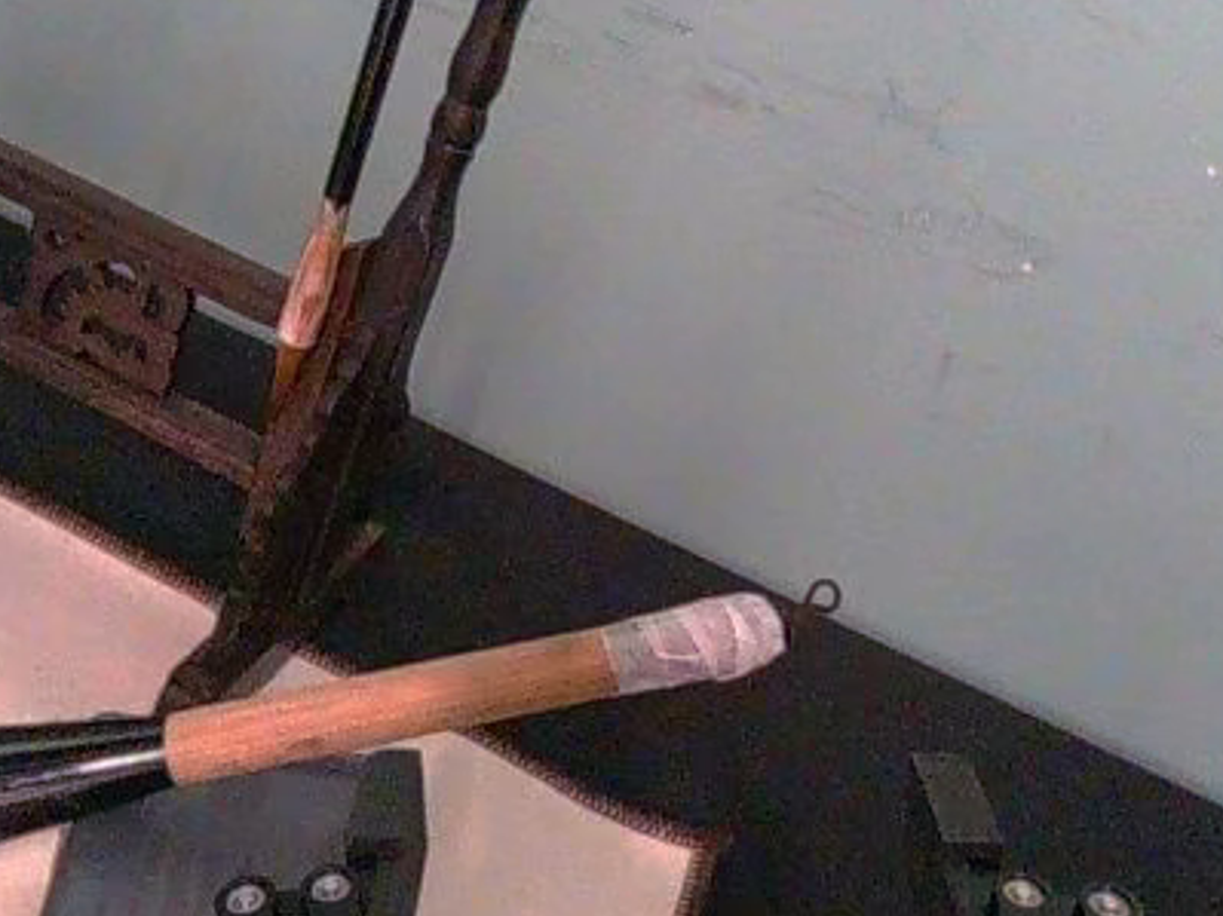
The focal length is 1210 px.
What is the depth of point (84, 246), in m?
0.316
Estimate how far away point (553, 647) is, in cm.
22.9
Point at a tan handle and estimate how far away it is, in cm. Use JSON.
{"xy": [724, 635], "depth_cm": 23.0}
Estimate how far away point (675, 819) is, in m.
0.345
